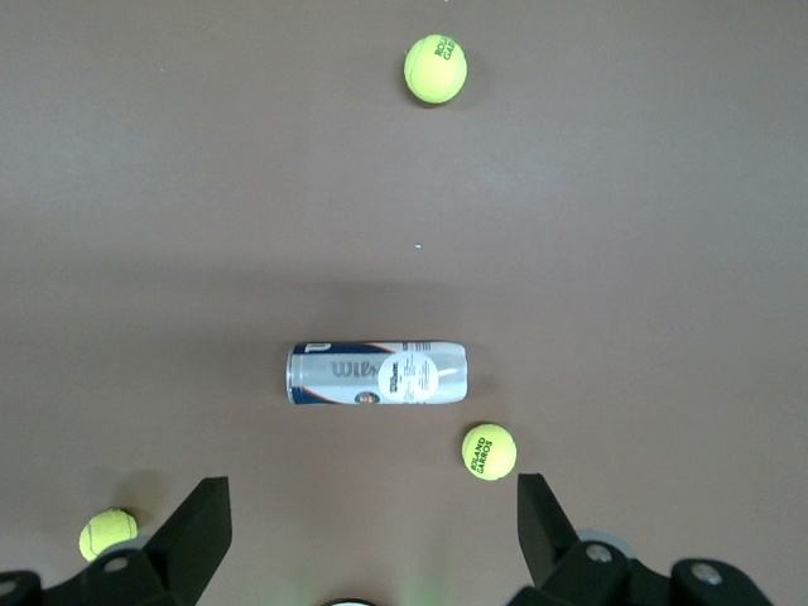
the can how wide 2.8 in
Let me check the distance from the tennis ball seen at x=436, y=59 to the can seen at x=366, y=371. 13.7 in
the depth at the can? 22.4 in
What would the can measure tip to tip? 8.3 in
Width of the tennis ball seen at x=436, y=59 please. 2.6 in
Find the depth of the tennis ball seen at x=436, y=59. 20.1 in
